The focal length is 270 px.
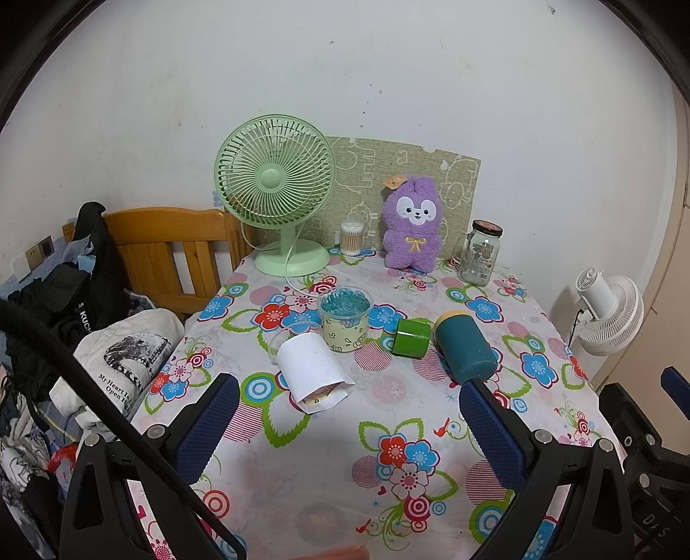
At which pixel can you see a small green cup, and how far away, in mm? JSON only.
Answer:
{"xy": [411, 338], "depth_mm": 353}

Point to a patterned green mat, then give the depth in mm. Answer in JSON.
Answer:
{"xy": [400, 168], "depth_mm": 578}

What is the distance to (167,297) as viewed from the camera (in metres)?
0.777

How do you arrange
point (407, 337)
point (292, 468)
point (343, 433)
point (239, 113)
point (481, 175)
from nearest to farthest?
1. point (292, 468)
2. point (343, 433)
3. point (407, 337)
4. point (239, 113)
5. point (481, 175)

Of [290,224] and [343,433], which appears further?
[290,224]

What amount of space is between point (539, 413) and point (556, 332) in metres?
0.251

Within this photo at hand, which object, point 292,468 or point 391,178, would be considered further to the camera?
point 391,178

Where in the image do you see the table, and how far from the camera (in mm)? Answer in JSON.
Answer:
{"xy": [311, 482], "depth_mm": 219}

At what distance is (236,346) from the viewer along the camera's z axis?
37.2 cm

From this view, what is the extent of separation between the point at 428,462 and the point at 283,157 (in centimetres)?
48.0

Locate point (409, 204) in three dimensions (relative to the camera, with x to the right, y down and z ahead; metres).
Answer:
(0.138, -0.215, 0.557)

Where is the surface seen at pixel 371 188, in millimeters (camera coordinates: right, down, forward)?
(59, -278, 611)

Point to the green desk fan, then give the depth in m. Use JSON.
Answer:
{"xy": [276, 194], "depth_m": 0.418}

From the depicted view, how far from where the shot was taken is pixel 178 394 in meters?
0.284

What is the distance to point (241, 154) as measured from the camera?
14.80 inches

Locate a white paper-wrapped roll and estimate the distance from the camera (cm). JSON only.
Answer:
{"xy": [312, 370], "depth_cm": 27.4}

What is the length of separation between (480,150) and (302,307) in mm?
572

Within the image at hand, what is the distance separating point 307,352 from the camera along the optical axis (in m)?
0.290

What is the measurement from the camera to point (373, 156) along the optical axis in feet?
1.855

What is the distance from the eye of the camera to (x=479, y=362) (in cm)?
30.7

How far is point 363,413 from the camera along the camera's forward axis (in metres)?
0.296

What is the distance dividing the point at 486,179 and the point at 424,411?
589mm

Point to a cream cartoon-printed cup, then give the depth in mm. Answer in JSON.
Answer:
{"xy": [345, 318], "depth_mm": 333}
